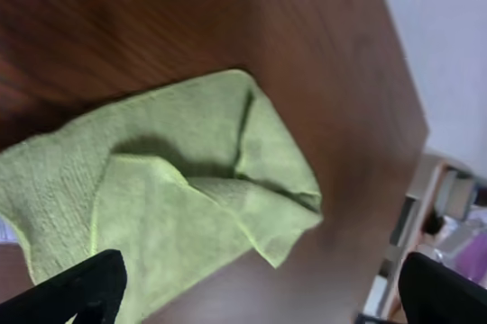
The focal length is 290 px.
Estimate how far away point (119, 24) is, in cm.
17.3
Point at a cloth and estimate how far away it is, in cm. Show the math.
Location: (169, 180)
Edges: (24, 251), (295, 144)
Span in the image = √((295 - 24)² + (251 - 144)²) = 291 px
True span ≈ 23.8 cm
Depth = focal length · true span / span in the image = 290 · 23.8 / 291 = 23.7 cm
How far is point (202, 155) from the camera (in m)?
0.246
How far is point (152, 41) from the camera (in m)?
0.191
